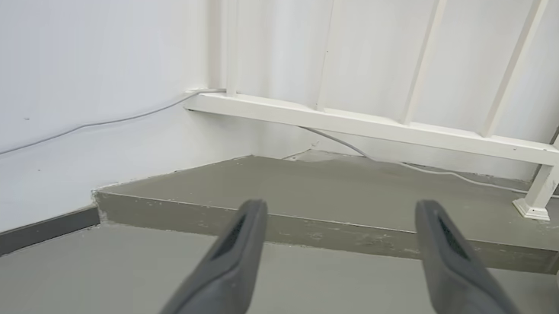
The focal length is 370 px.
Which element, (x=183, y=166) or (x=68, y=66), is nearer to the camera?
(x=68, y=66)

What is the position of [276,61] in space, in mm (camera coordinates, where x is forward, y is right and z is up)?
(898, -7, 223)

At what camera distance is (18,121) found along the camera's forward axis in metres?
0.63

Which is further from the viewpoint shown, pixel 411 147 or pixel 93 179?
pixel 411 147

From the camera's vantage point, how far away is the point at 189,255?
2.419 feet

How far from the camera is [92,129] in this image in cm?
71.1

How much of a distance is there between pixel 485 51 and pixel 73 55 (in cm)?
91.2

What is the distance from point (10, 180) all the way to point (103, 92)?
0.21 metres

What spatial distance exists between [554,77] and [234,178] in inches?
34.58

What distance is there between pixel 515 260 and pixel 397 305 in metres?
0.32

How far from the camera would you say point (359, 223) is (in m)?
0.76

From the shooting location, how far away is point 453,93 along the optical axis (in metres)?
0.99

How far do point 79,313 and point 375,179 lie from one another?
684mm

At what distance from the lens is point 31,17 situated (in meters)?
0.58

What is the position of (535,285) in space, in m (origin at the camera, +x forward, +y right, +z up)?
(0.721, 0.553, -0.278)

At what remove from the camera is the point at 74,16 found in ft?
2.02

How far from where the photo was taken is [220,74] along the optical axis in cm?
80.2

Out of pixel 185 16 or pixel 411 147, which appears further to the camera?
pixel 411 147

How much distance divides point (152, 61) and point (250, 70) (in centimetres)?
21.8

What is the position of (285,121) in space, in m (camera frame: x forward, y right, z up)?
(0.806, 0.013, 0.076)

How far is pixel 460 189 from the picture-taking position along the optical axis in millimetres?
931
